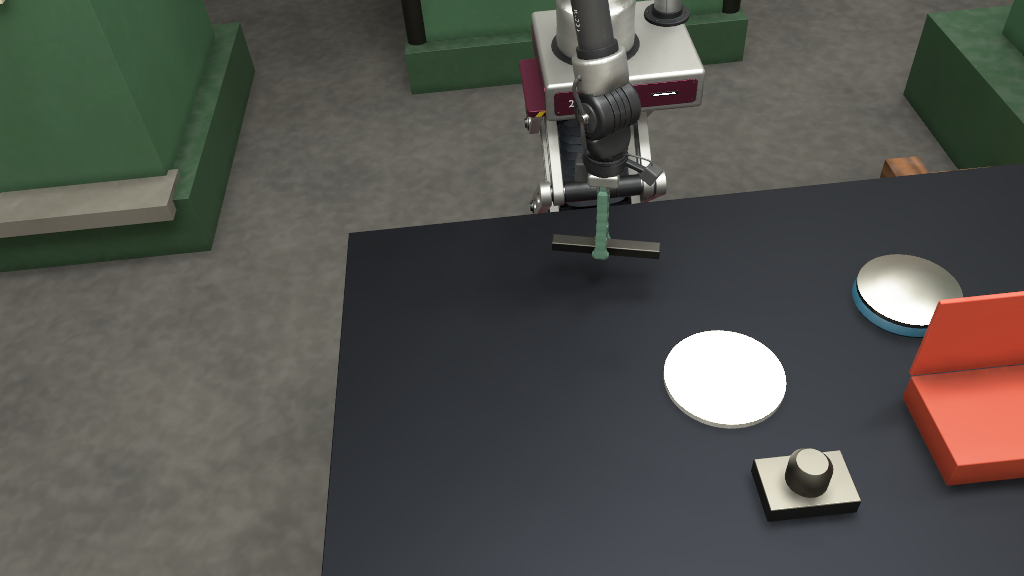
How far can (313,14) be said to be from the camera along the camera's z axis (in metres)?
3.852

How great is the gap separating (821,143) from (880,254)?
1.614m

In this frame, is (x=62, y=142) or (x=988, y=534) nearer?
(x=988, y=534)

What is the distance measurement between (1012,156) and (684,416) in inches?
72.24

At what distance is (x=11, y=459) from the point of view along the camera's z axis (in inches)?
88.14

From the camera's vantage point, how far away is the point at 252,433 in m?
2.247

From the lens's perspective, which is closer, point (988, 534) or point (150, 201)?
point (988, 534)

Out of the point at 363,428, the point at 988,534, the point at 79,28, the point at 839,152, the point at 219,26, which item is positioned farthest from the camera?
the point at 219,26

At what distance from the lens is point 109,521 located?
82.26 inches

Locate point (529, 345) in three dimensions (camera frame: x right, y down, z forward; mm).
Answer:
(28, 92, 1371)

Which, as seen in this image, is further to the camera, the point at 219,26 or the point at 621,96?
the point at 219,26

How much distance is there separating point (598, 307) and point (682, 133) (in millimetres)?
1788

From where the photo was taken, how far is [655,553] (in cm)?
110.9

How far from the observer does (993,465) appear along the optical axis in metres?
1.120

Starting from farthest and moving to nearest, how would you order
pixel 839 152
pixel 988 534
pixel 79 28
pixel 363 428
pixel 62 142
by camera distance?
pixel 839 152 → pixel 62 142 → pixel 79 28 → pixel 363 428 → pixel 988 534

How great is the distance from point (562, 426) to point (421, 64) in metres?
2.287

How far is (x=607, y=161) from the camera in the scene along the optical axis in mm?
1280

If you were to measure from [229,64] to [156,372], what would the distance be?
1.316 m

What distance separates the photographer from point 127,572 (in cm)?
199.1

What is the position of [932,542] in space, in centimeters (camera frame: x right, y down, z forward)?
(53.8, 32.6, 109.5)

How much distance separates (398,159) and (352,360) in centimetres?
177.5

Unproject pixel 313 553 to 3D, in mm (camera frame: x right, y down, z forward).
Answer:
(-463, 619, 1994)

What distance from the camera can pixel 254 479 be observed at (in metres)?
2.147
